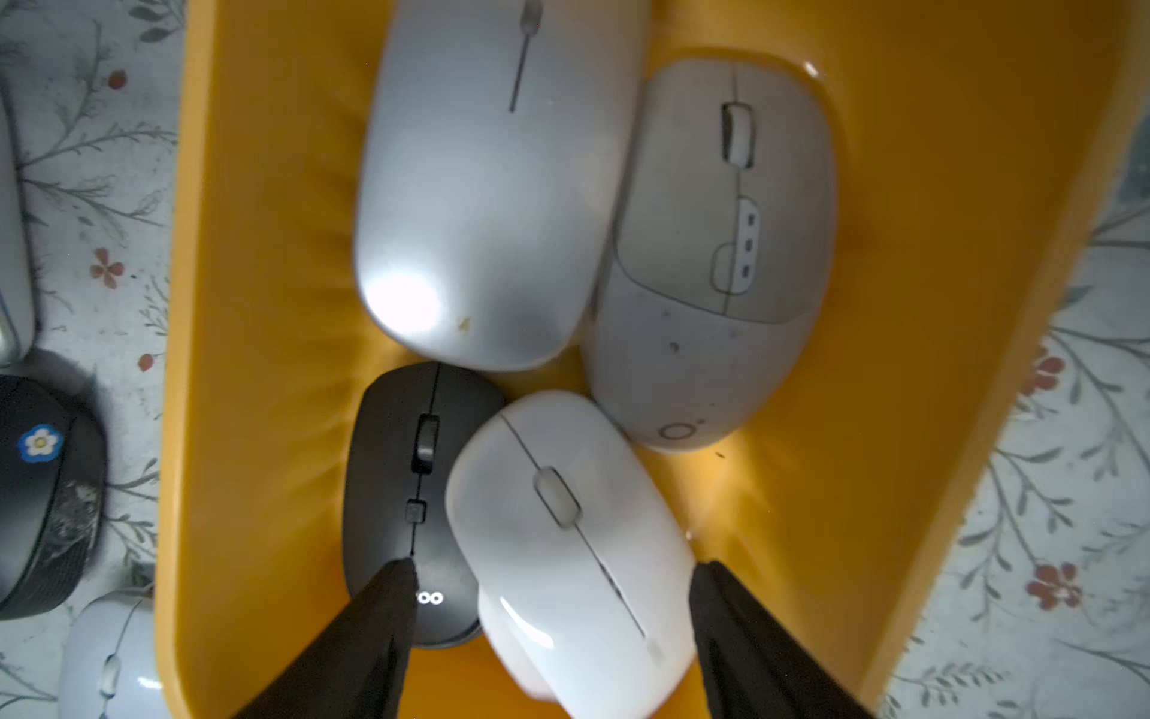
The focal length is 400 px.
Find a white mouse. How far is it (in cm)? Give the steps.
Pixel: (716, 273)
Edges: (616, 234), (826, 286)
Apparent size = sqrt((826 - 616)**2 + (286 - 234)**2) = 216 px
True size ~ 5.9 cm
Distance = focal length * true size / apparent size = 400 * 5.9 / 216 = 10.9 cm
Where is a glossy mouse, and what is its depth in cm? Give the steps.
Pixel: (509, 83)
Edges: (365, 148), (618, 195)
Apparent size = sqrt((618 - 365)**2 + (195 - 148)**2) = 257 px
True size ~ 5.6 cm
Distance = focal length * true size / apparent size = 400 * 5.6 / 257 = 8.7 cm
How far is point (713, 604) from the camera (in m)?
0.084
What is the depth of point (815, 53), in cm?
11.7
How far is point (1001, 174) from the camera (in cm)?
8.1
